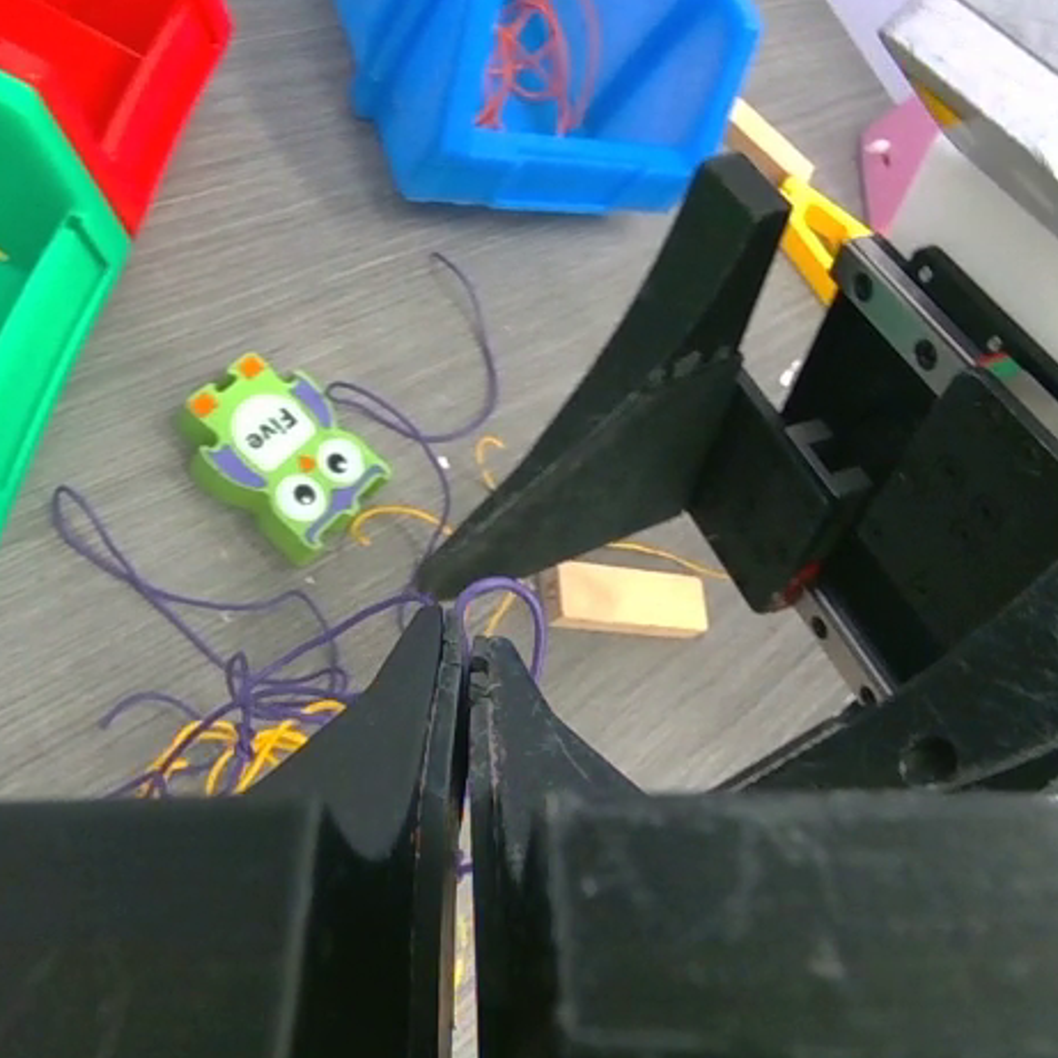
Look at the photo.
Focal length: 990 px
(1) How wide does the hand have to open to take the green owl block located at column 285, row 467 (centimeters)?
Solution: Around 6.9 cm across.
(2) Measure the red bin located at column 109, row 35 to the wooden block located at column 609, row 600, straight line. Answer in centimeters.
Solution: It's about 30.7 cm.
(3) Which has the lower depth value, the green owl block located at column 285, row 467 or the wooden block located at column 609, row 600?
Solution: That's the green owl block.
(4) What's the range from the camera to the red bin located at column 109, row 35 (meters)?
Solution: It's 0.399 m away.
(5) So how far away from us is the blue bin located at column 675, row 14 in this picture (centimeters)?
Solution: Approximately 46.7 cm.
